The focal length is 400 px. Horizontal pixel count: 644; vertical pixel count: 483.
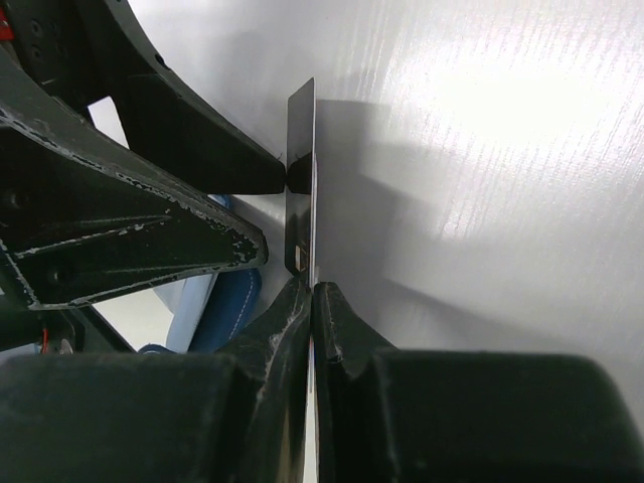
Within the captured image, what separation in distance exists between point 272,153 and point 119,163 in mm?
96

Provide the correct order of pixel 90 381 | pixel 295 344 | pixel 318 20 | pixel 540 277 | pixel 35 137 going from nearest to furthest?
1. pixel 90 381
2. pixel 295 344
3. pixel 35 137
4. pixel 540 277
5. pixel 318 20

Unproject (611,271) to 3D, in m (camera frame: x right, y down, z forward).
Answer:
(0.091, 0.010, 0.122)

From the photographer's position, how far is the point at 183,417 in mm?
30

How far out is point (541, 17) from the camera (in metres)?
0.127

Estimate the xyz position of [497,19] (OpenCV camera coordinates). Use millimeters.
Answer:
(61, -76, 135)

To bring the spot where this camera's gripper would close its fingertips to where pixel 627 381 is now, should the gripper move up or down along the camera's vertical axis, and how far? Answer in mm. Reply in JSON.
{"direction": "down", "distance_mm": 26}

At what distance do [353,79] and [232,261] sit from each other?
0.311 feet

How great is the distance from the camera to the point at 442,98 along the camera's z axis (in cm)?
14.9

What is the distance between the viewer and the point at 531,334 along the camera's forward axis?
0.455ft

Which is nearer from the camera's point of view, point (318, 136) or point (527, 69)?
point (527, 69)

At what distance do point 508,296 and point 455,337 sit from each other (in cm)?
2.7

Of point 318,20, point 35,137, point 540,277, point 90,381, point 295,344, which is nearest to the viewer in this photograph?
point 90,381

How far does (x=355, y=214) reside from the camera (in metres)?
0.179

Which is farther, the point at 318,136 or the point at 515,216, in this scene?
the point at 318,136

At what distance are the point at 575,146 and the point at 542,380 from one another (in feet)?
0.392

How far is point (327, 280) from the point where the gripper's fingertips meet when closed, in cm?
4.5

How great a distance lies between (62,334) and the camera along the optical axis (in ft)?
1.347

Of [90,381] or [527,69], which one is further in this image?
[527,69]

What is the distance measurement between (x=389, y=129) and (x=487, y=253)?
6.3cm

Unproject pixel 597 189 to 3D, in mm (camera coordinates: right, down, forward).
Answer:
(87, -15, 122)

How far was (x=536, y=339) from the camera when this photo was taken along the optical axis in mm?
138

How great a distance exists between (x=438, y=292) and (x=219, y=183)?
118mm

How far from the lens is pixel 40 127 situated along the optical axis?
11.0cm

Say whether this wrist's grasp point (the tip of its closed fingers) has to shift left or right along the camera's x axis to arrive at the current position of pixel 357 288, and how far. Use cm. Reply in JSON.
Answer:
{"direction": "right", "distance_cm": 2.0}

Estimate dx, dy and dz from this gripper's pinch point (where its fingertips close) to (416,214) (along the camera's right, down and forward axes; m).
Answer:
(0.042, -0.028, 0.012)

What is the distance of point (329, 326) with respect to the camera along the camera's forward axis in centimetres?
9.3
